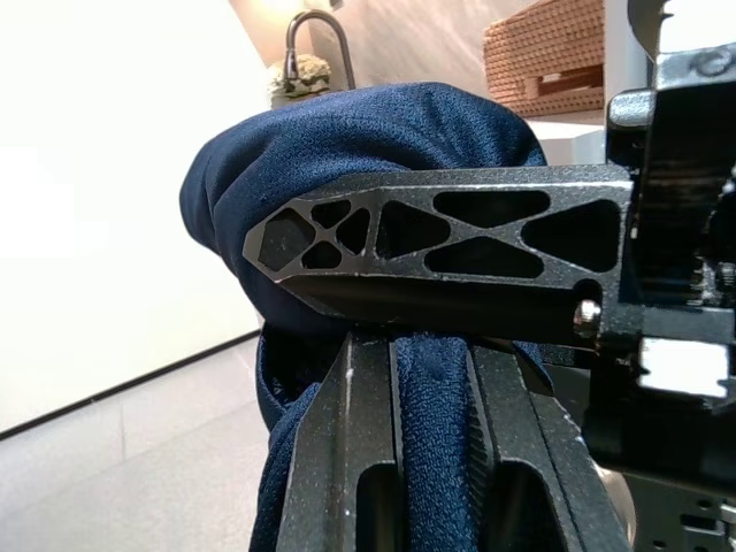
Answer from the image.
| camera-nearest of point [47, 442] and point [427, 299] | Point [427, 299] |
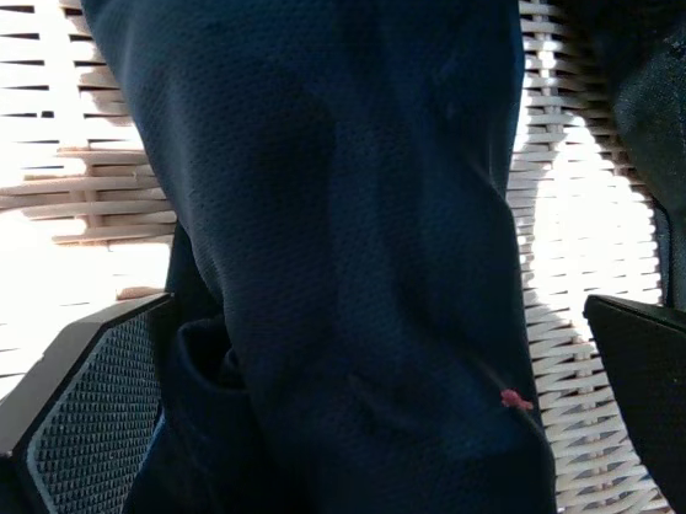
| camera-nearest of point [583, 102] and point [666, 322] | Point [666, 322] |
